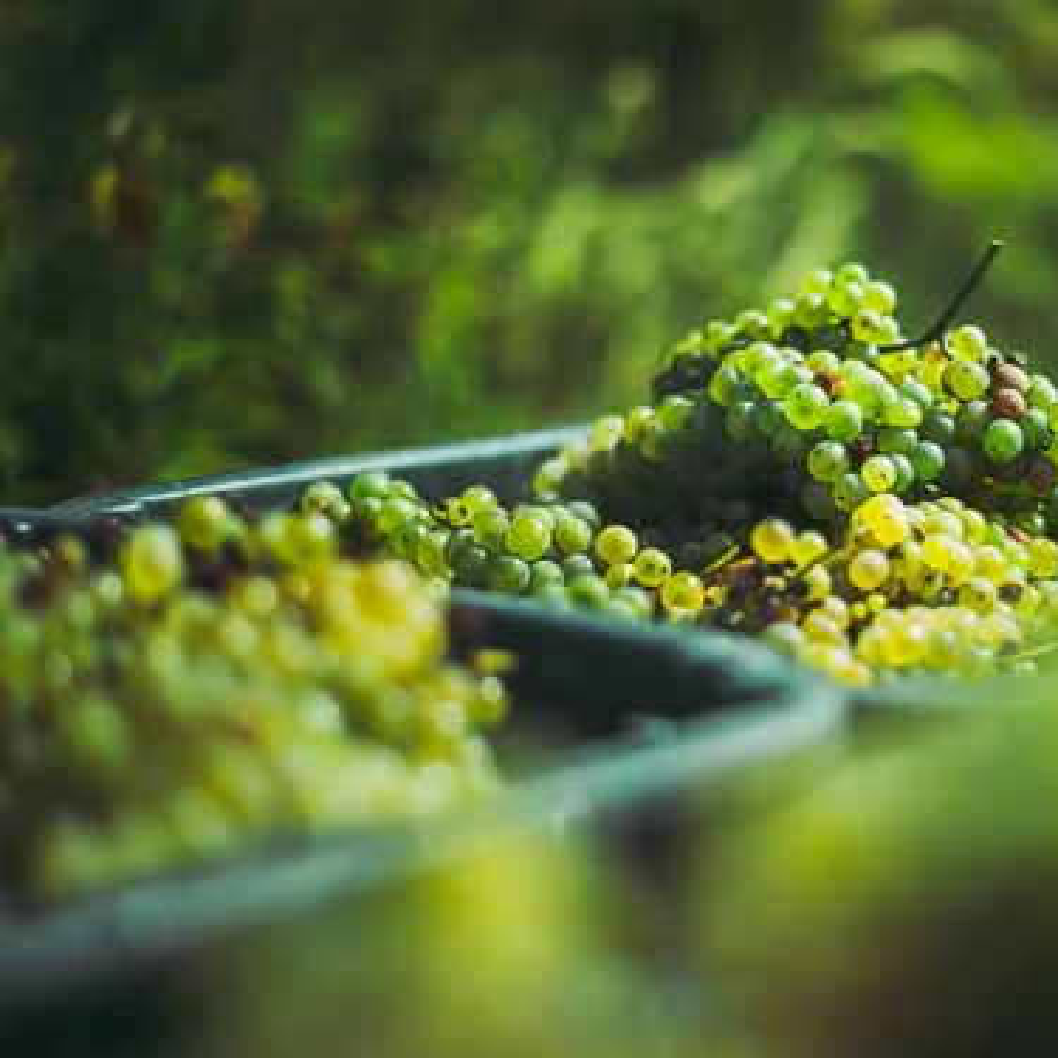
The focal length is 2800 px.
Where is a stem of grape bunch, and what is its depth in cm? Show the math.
Location: (952, 306)
Endpoints: (895, 351), (1002, 244)
Size in the image = √((1002 − 895)² + (351 − 244)²) = 151 px
Real size ≈ 4.8 cm
Distance from the camera = focal length × real size ÷ size in the image = 2800 × 4.8 ÷ 151 = 89.0 cm
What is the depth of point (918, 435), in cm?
86.8
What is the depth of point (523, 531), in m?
0.835
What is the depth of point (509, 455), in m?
1.003
